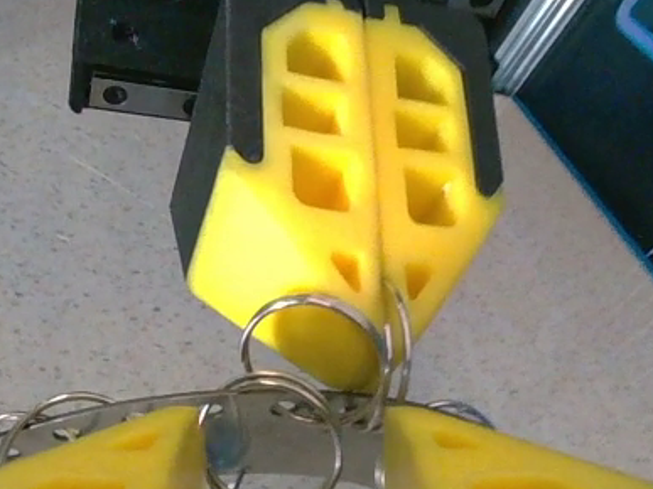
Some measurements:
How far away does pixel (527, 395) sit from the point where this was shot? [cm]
About 46.4 cm.
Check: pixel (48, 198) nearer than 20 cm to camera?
No.
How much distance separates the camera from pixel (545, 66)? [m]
About 0.877 m.
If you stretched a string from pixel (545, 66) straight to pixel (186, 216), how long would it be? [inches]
About 33.3 in.
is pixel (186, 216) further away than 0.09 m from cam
Yes.
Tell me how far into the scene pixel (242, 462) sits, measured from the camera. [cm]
About 10.4 cm.
